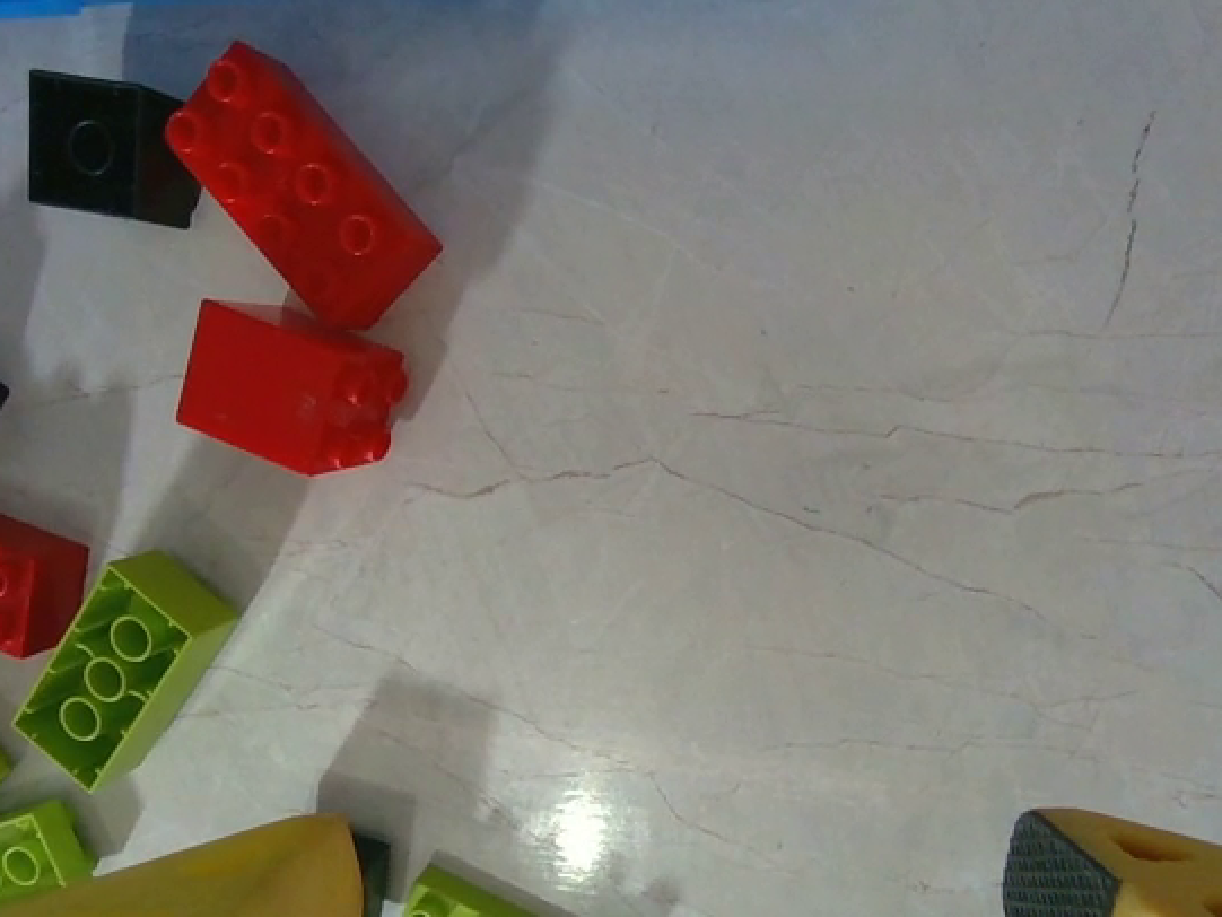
Query: Looking at the picture, what's the actual width of the lime-green brick @ <150, 626>? (Unit: cm)
Result: approximately 3.6 centimetres
Query: Looking at the picture, what's the actual width of the red block @ <260, 145>? (Unit: cm)
Result: approximately 3.4 centimetres
Query: closer to camera: the red block @ <260, 145> or the lime-green brick @ <150, 626>?
Result: the red block
Query: What's the span of the lime-green brick @ <150, 626> along its longest direction? (Unit: cm)
Result: approximately 6.8 centimetres
Query: How far apart, point to point, are the red block @ <260, 145> and the green brick @ <25, 852>? (Unit: cm)
Result: approximately 22.8 centimetres
Query: Which is further off, the green brick @ <25, 852> or the small black plastic cube brick @ <100, 156>?
Result: the green brick
